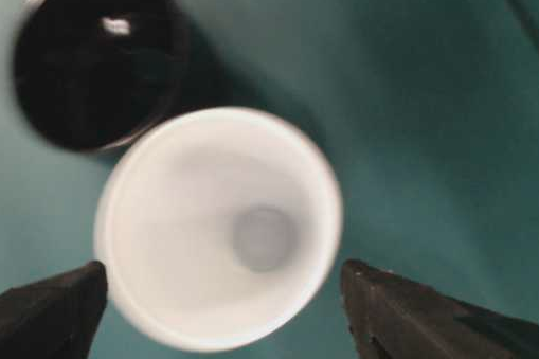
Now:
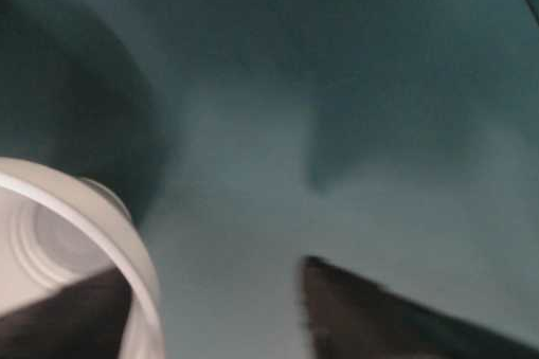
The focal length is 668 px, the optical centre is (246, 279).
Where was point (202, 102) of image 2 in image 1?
[344, 153]
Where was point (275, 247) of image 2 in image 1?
[380, 258]
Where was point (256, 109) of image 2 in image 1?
[379, 160]
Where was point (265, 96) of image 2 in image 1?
[385, 152]
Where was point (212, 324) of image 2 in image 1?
[325, 313]
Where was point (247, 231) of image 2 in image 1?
[361, 244]
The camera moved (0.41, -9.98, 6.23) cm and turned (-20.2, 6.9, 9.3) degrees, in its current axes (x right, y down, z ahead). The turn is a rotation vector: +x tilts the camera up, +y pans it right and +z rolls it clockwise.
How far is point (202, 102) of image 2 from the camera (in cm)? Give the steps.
Match in image 1: (344, 153)
Lens distortion: small
Without the rotation = (344, 153) rotated by (20.2, -6.9, -9.3) degrees = (225, -127)
Parallax in y = -127 - 102 = -229 px
Pixels from centre = -127 - 279 = -406 px
Depth = (focal length * move down - pixels from centre * move ahead) / parallax = (668 * (-9.98) - (-406) * 6.23) / (-229) = (-6666.64 - (-2529.38)) / (-229) = -4137.26 / (-229) = 18.1 cm
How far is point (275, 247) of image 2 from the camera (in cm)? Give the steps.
Match in image 1: (380, 258)
Lens distortion: small
Without the rotation = (380, 258) rotated by (20.2, -6.9, -9.3) degrees = (279, -5)
Parallax in y = -5 - 247 = -252 px
Pixels from centre = -5 - 279 = -284 px
Depth = (focal length * move down - pixels from centre * move ahead) / parallax = (668 * (-9.98) - (-284) * 6.23) / (-252) = (-6666.64 - (-1769.32)) / (-252) = -4897.32 / (-252) = 19.4 cm
